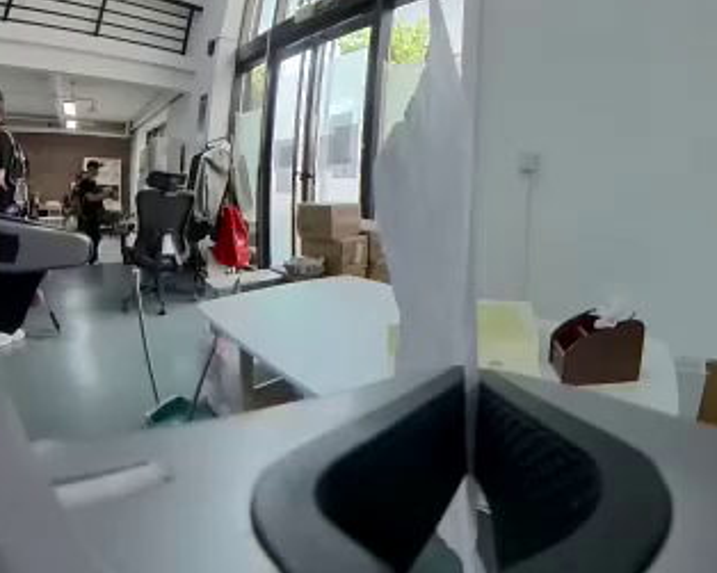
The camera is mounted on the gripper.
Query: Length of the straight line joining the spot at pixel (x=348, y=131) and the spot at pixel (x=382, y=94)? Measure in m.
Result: ~0.427 meters
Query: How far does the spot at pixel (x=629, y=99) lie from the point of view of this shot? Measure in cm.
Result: ~88.7 centimeters
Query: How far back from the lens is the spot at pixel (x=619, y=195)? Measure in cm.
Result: ~101.2 centimeters
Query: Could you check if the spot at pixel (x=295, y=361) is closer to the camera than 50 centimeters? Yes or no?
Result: No
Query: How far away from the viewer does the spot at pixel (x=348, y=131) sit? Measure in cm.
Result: ~256.4 centimeters
